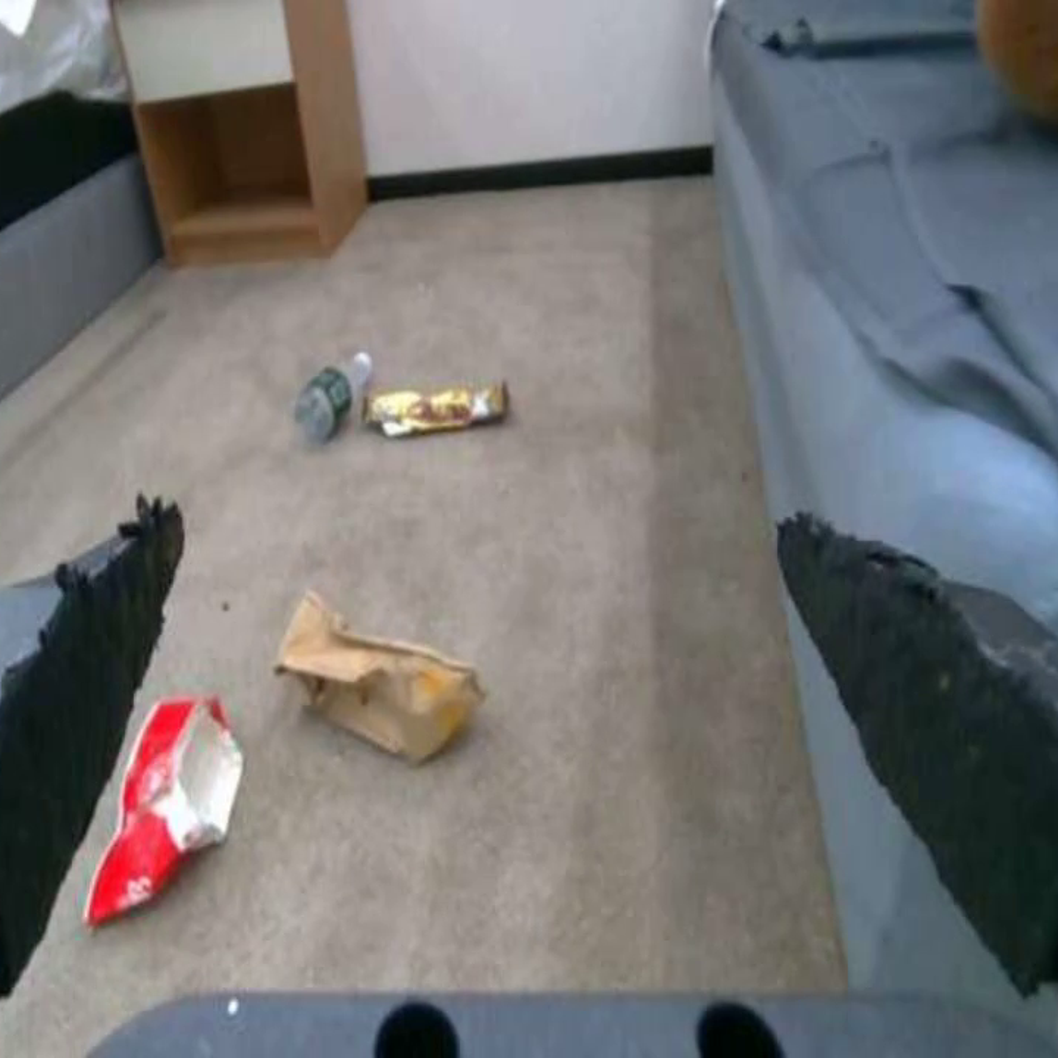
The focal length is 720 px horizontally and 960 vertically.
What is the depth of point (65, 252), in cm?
141.9
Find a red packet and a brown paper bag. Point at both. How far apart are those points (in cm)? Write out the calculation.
Red packet: pixel (187, 758), depth: about 58.0 cm
Brown paper bag: pixel (403, 695), depth: about 59.7 cm
Difference in the image plane: about 17.8 cm
Depth difference = 59.7 - 58.0 = 1.7 cm
Distance = sqrt(difference in the image plane^2 + depth difference^2) = sqrt(17.8^2 + 1.7^2) = 17.9 cm
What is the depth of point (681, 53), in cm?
153.7
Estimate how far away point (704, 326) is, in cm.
112.2
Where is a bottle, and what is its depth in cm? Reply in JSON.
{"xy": [324, 401], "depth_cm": 99.9}
